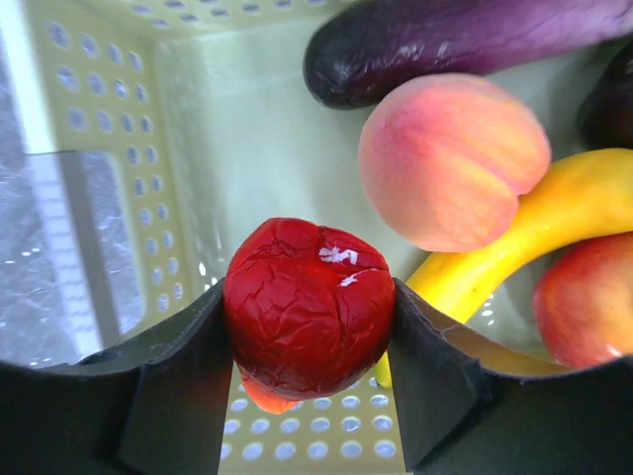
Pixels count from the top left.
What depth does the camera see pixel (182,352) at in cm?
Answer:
Approx. 8.0 cm.
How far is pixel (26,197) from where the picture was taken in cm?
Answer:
Approx. 23.2 cm.
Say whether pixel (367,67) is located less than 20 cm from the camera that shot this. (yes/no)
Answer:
Yes.
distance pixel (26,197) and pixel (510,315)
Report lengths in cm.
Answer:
Approx. 29.6 cm.
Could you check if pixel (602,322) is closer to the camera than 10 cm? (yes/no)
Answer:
No.
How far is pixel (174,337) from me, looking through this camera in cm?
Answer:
Approx. 8.8 cm.
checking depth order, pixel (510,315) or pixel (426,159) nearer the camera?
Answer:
Pixel (426,159).
